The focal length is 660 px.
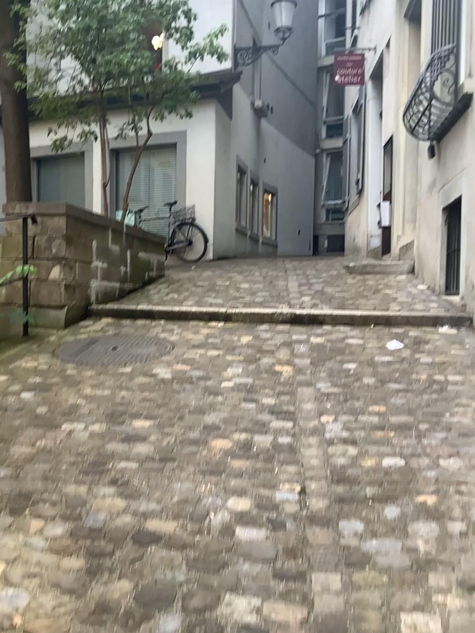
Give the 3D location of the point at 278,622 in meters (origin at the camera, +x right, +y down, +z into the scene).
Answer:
(0.10, 0.77, 1.65)

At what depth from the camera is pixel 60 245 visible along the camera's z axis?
464 centimetres

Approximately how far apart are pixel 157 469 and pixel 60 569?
626mm

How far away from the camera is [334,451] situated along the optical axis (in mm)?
2589

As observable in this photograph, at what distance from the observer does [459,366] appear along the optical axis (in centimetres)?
354

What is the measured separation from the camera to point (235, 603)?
5.64 ft

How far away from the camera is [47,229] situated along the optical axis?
4.64m

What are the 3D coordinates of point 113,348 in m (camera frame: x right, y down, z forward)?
(-0.73, 0.19, 3.91)

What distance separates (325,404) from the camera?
10.1 feet

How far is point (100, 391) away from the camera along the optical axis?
10.5 feet

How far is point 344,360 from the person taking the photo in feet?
12.1

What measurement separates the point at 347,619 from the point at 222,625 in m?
0.31

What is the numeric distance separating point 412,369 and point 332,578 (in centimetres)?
187

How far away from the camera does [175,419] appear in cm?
287

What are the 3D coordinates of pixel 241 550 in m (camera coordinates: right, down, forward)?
(0.01, 0.69, 1.95)

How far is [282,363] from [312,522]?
161 cm

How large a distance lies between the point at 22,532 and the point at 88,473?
0.40 metres

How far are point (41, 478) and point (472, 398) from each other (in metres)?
1.95
